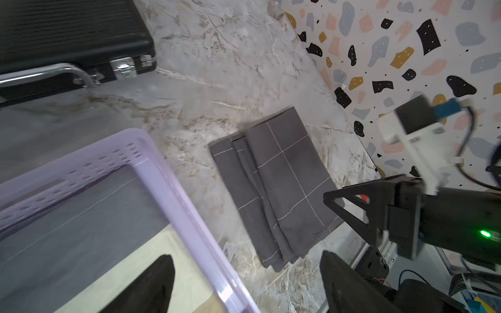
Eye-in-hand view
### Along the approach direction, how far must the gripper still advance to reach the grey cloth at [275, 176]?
9 inches

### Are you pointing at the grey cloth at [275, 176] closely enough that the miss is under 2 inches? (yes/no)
no

